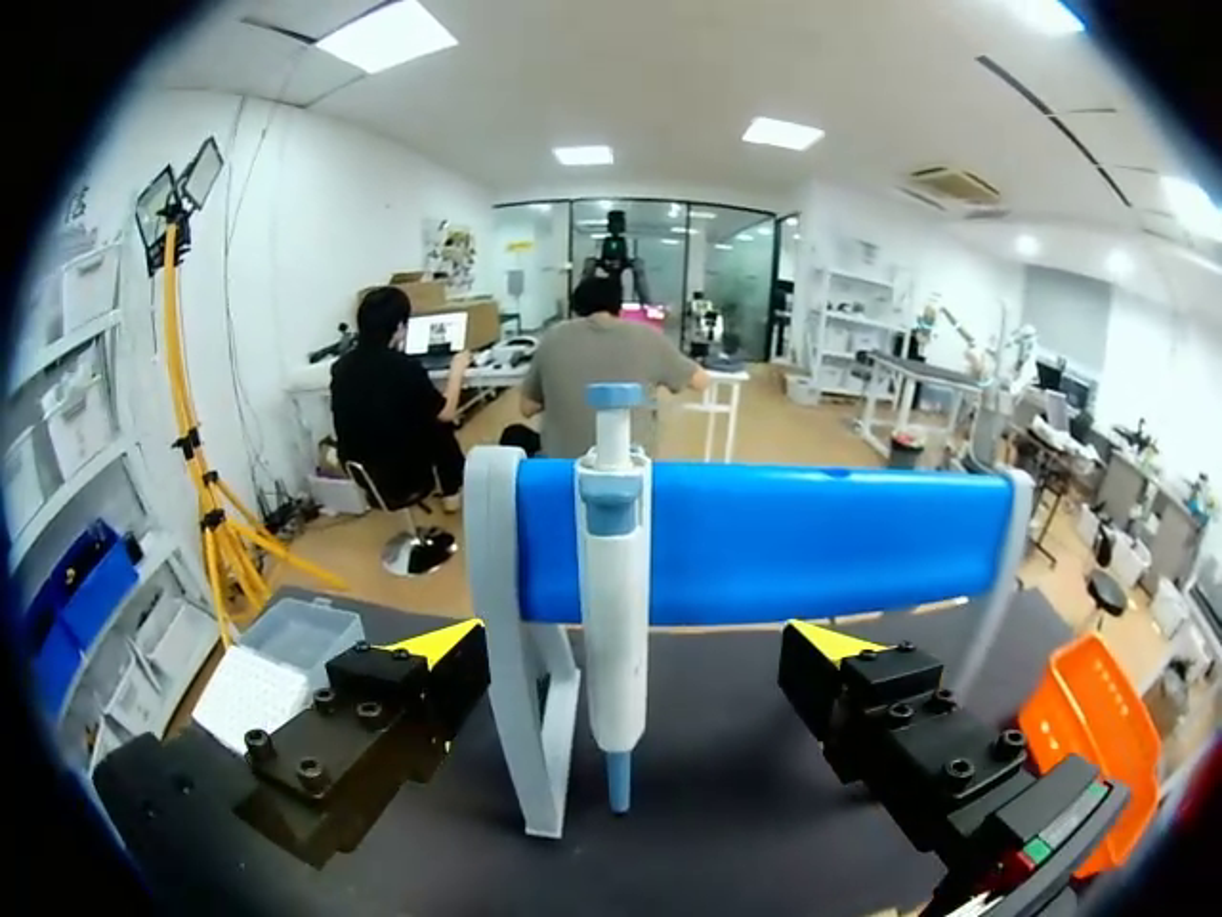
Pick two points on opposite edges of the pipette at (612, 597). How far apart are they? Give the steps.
Real size ≈ 2.2 cm
Opposite edges: (581, 597), (648, 597)
Apparent size = 648 − 581 = 67 px
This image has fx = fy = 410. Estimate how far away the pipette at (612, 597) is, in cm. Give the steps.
Distance = focal length × real size / apparent size = 410 × 2.2 / 67 = 13.5 cm
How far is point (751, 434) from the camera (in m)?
3.03
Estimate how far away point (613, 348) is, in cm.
121.4
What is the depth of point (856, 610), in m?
0.17
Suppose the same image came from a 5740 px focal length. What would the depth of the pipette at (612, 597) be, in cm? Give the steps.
Distance = focal length × real size / apparent size = 5740 × 2.2 / 67 = 188.5 cm
